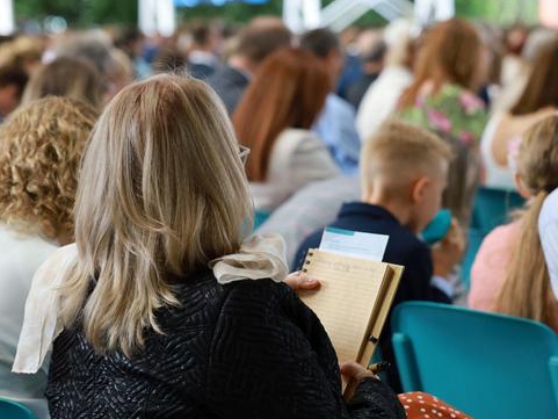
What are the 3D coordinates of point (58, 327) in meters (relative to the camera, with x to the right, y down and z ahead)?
(-0.38, 0.20, 1.87)

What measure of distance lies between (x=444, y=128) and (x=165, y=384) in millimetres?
3824

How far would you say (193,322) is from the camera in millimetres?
1642

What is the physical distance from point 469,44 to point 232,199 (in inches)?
172

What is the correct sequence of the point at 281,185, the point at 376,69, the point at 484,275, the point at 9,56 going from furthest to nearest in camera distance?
1. the point at 376,69
2. the point at 9,56
3. the point at 281,185
4. the point at 484,275

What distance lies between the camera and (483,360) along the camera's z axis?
254cm

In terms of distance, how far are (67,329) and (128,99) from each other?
41 cm

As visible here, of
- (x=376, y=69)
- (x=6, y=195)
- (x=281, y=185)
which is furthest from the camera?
(x=376, y=69)

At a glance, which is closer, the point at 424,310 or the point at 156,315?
the point at 156,315

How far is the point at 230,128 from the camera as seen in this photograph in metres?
1.75

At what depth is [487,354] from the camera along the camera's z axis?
2.52 m

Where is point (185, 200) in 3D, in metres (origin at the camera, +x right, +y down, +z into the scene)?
(-0.14, -0.01, 1.69)

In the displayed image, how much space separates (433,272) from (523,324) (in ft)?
2.48

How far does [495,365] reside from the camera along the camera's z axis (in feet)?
8.27

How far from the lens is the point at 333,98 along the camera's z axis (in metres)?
6.63

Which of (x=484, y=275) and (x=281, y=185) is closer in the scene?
(x=484, y=275)

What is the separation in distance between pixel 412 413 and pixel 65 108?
109 cm

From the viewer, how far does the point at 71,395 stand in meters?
1.81

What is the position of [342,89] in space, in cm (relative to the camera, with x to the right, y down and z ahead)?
(59, -111, 1015)

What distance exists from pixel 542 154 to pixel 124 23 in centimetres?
2079

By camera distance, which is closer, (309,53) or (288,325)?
(288,325)

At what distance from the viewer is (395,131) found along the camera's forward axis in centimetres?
310

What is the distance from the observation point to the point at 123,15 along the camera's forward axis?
23015 mm
